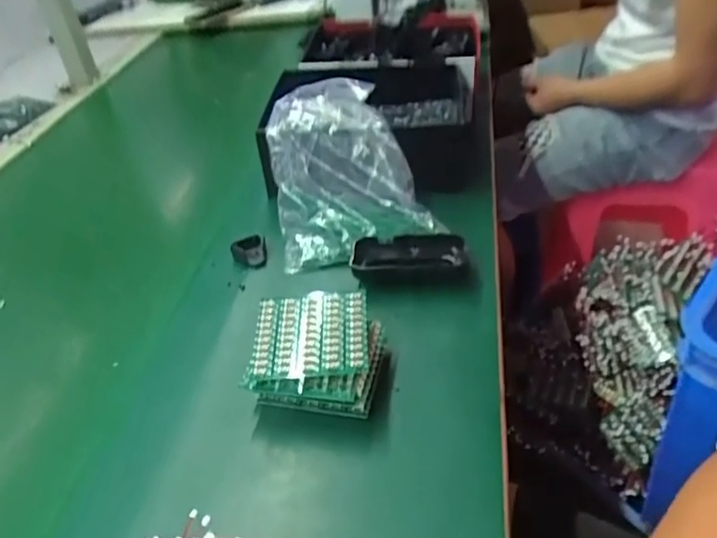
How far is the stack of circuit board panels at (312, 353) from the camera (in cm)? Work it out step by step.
Opposite edges: (251, 353), (384, 353)
True span ≈ 10.4 cm
Apparent span = 384 − 251 = 133 px
Focal length ≈ 600 px
Distance from the camera = focal length × true span / apparent span = 600 × 10.4 / 133 = 46.9 cm
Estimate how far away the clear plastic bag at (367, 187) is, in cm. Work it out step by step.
Opposite edges: (297, 87), (349, 260)
True span ≈ 19.0 cm
Apparent span = √((349 − 297)² + (260 − 87)²) = 181 px
Distance from the camera = focal length × true span / apparent span = 600 × 19.0 / 181 = 63.0 cm
